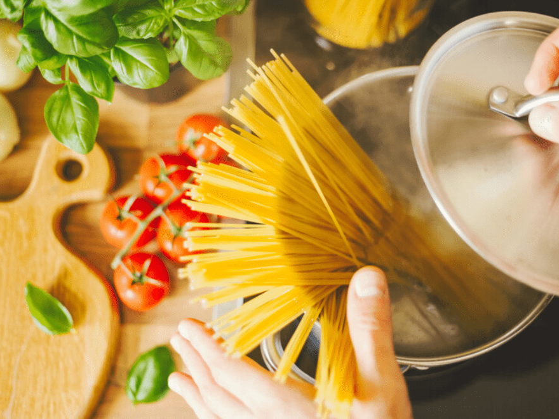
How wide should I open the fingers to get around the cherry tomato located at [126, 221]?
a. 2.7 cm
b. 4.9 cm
b.
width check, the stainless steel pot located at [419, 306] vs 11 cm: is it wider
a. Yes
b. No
a.
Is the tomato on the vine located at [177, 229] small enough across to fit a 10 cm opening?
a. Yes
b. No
a.
